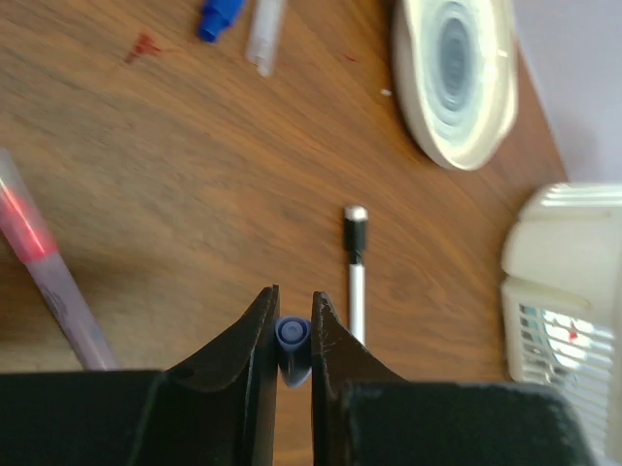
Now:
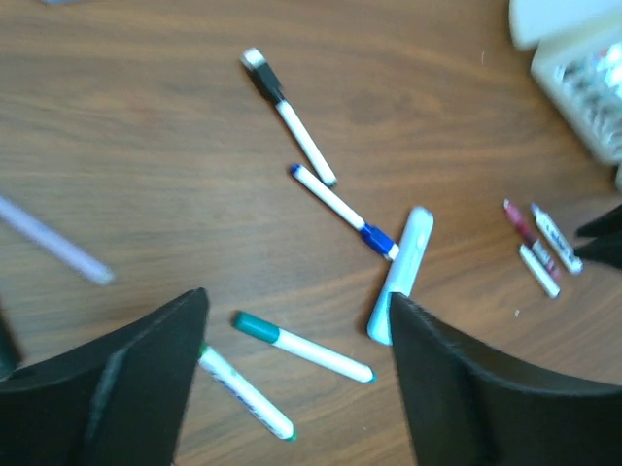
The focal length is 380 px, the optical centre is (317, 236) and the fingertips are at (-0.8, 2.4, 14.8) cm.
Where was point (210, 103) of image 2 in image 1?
[304, 237]
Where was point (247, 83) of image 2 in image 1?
[338, 230]
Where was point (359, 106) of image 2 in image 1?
[400, 282]
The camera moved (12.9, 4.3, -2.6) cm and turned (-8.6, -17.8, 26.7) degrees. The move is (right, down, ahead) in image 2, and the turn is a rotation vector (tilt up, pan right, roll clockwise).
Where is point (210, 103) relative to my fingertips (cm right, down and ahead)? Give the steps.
In image 1: (304, 237)
Lens distortion: small
Without the rotation = (304, 237) rotated by (8.6, 17.8, -26.7) degrees = (409, 158)
Shift in x = 409 - 210 = 199 px
Pixels from centre = 409 - 317 = 92 px
Depth = (focal length · move right - pixels from centre · move ahead) / shift = (380 · 12.9 - 92 · (-2.6)) / 199 = (4902 - (-239.2)) / 199 = 5141.2 / 199 = 25.8 cm
Right of the camera = (x - centre x) · depth / focal length = (210 - 317) · 25.8 / 380 = -7.3 cm
Down from the camera = (y - centre y) · depth / focal length = (103 - 236) · 25.8 / 380 = -9.0 cm
Offset = (right, down, depth) - fingertips = (-7.3, -9.0, 25.8) - (-0.8, 2.4, 14.8) = (-6.5, -11.4, 11.0) cm
Would the fingertips close on that exact spot? no
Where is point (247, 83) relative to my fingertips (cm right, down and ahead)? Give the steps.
In image 1: (338, 230)
Lens distortion: small
Without the rotation = (338, 230) rotated by (8.6, 17.8, -26.7) degrees = (440, 133)
Shift in x = 440 - 247 = 193 px
Pixels from centre = 440 - 317 = 123 px
Depth = (focal length · move right - pixels from centre · move ahead) / shift = (380 · 12.9 - 123 · (-2.6)) / 193 = (4902 - (-319.8)) / 193 = 5221.8 / 193 = 27.1 cm
Right of the camera = (x - centre x) · depth / focal length = (247 - 317) · 27.1 / 380 = -5.0 cm
Down from the camera = (y - centre y) · depth / focal length = (83 - 236) · 27.1 / 380 = -10.9 cm
Offset = (right, down, depth) - fingertips = (-5.0, -10.9, 27.1) - (-0.8, 2.4, 14.8) = (-4.2, -13.3, 12.3) cm
Would the fingertips close on that exact spot? no
